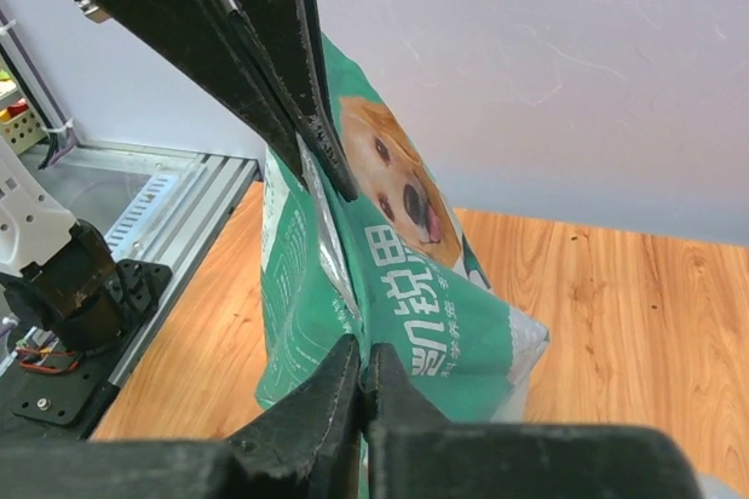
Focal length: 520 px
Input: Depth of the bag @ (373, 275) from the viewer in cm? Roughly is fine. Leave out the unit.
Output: 18
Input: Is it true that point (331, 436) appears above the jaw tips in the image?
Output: no
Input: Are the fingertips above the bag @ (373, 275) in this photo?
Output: no
